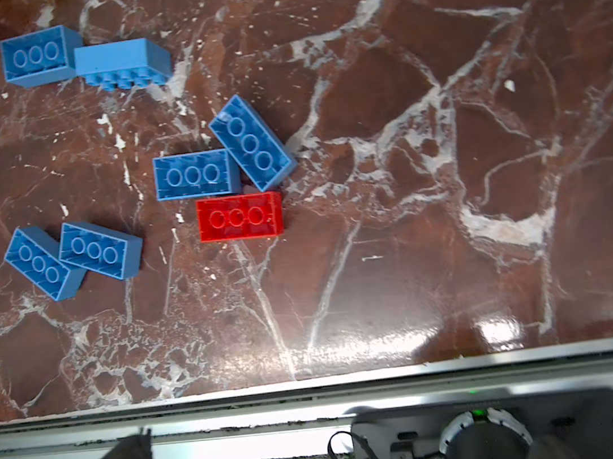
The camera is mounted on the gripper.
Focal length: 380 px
From the camera's view, does putting your hand on the left side of the blue brick at column 240, row 128 and pushing move the blue brick at column 240, row 128 toward the side-lying lego at column 104, row 251?
A: yes
B: no
-> B
If the side-lying lego at column 104, row 251 were pushed to the right in the image, would it end up nearer the photo's centre?
A: yes
B: no
-> A
